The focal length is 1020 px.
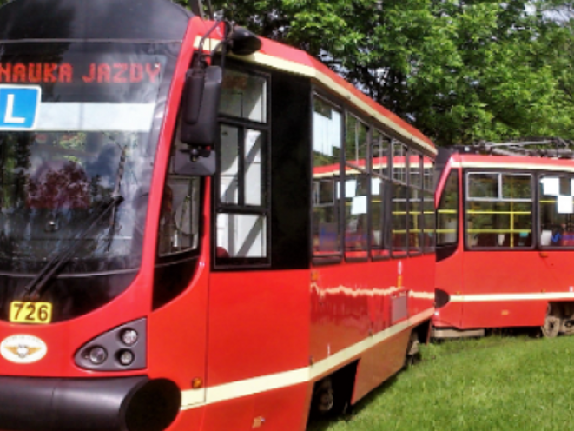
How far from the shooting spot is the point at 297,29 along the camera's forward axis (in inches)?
745

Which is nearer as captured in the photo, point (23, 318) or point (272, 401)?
point (23, 318)

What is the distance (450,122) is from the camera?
2119 centimetres

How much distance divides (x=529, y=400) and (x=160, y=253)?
508 cm

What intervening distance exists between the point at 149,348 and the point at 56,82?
5.66ft

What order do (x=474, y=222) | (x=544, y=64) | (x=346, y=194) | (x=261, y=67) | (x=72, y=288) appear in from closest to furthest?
1. (x=72, y=288)
2. (x=261, y=67)
3. (x=346, y=194)
4. (x=474, y=222)
5. (x=544, y=64)

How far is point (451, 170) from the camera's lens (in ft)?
53.6

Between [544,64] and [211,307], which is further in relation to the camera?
[544,64]

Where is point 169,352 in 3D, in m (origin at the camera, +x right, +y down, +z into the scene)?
(-0.68, 0.80, 6.00)

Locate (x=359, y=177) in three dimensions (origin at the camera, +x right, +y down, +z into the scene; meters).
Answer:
(0.64, -0.34, 9.02)

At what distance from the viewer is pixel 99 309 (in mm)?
5858

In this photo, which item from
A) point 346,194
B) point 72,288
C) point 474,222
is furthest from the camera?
point 474,222

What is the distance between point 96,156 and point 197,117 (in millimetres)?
682

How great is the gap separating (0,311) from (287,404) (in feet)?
7.19

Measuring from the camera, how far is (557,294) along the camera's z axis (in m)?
17.1

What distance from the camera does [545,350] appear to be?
46.7ft

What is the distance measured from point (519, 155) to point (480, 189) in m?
1.87

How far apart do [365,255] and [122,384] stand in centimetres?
394

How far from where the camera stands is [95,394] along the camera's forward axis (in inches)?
224

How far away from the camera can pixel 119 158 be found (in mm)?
6104

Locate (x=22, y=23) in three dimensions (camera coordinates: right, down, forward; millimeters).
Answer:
(-1657, -1201, 6501)

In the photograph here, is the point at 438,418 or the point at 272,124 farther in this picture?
the point at 438,418

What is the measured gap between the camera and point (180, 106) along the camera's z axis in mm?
6239
